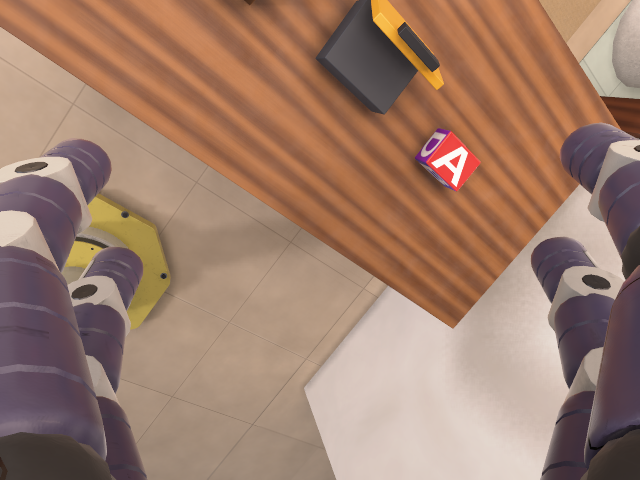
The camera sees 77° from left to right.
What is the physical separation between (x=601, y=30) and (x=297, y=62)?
172.6 cm

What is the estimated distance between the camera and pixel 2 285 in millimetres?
84

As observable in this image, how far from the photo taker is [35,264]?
98mm

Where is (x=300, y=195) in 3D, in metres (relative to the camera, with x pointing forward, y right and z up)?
(0.810, -0.040, 0.090)

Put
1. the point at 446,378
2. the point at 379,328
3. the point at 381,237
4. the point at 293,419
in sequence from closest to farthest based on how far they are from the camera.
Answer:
1. the point at 381,237
2. the point at 446,378
3. the point at 379,328
4. the point at 293,419

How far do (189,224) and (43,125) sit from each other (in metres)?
0.56

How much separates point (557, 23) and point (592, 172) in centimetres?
193.1

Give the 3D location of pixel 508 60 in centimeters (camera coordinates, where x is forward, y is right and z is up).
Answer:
(82.8, 39.1, 37.2)

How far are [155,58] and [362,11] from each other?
0.35 metres

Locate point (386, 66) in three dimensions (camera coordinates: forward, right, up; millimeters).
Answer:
(700, 117, 304)

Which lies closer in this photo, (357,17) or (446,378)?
(357,17)

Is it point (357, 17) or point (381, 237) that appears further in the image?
point (381, 237)

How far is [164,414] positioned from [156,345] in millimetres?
387

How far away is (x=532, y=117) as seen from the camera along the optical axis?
2.949 ft

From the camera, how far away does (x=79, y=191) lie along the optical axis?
0.517ft

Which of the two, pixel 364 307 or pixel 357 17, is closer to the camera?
pixel 357 17

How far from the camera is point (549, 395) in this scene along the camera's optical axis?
115.0 cm

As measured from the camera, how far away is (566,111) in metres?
0.92

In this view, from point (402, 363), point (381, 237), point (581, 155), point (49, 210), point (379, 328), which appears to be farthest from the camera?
point (379, 328)

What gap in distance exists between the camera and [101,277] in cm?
18.9

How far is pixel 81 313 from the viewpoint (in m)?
0.17

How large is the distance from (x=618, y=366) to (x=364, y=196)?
2.599ft

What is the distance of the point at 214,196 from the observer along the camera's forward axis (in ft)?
5.00
